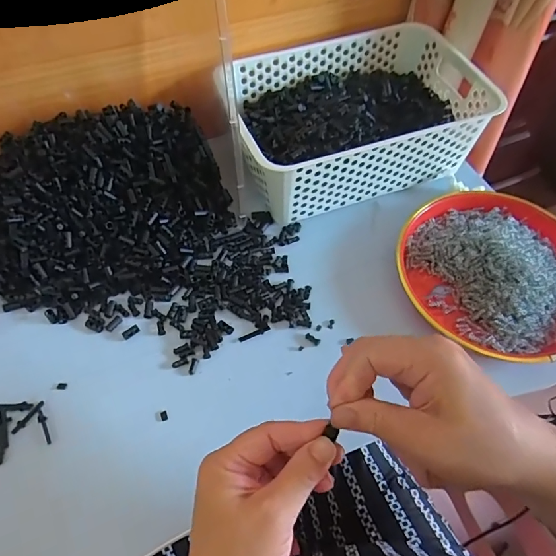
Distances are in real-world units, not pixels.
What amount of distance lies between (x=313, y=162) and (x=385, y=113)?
0.182 metres

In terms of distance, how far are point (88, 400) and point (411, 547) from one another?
360mm

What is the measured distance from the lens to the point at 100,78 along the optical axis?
501 millimetres

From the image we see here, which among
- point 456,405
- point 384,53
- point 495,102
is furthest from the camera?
point 384,53

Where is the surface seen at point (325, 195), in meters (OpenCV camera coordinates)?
(0.058, -0.100, 0.510)

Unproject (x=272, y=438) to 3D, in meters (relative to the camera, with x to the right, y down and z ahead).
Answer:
(-0.004, 0.102, 0.268)

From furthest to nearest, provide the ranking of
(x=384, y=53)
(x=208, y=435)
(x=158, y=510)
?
(x=384, y=53)
(x=208, y=435)
(x=158, y=510)

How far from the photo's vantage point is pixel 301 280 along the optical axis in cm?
49.2

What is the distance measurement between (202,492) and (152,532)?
13.8 cm

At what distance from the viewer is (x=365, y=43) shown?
579 millimetres

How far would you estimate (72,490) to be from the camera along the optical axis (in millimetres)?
362

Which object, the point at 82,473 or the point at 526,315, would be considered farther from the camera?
the point at 526,315

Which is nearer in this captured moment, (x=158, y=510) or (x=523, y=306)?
(x=158, y=510)

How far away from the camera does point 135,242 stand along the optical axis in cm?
48.0

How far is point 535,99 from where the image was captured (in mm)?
1337

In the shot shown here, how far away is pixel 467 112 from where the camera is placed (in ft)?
1.803

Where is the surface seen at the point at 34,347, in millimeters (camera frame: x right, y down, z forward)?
(-251, 71, 435)

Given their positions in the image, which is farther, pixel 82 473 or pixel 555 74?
pixel 555 74

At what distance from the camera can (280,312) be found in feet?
1.527

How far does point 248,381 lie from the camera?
43.2cm

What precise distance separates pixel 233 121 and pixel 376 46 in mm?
292

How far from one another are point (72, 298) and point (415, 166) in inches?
16.93

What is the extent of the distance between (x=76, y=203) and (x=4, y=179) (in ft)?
0.244
